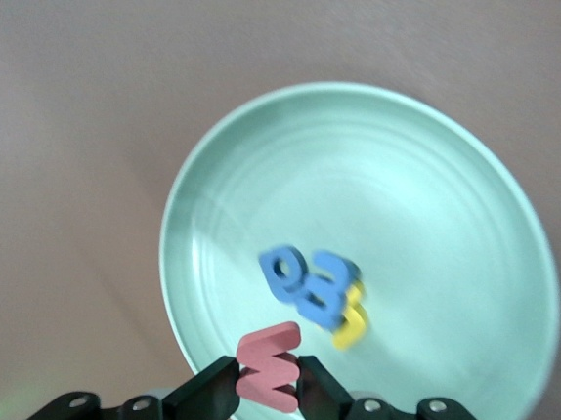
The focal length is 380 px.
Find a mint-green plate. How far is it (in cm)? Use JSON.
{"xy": [355, 171], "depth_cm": 18.8}
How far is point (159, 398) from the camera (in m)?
0.12
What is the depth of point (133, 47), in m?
0.24
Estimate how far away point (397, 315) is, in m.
0.19
